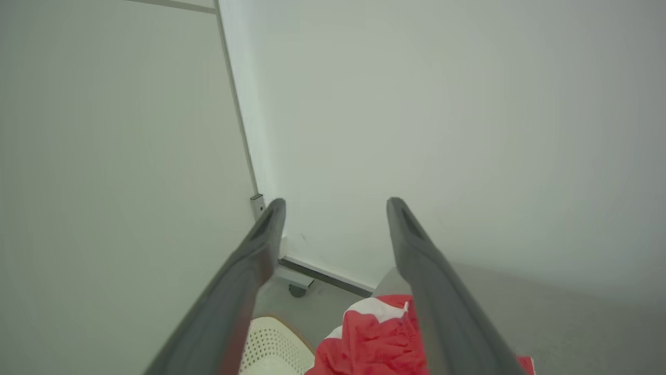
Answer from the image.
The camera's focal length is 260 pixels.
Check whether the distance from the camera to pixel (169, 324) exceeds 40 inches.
no
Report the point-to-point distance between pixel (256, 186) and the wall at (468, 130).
25.3 inches
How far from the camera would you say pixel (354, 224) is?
28.7 inches
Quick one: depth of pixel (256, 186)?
33.4 inches
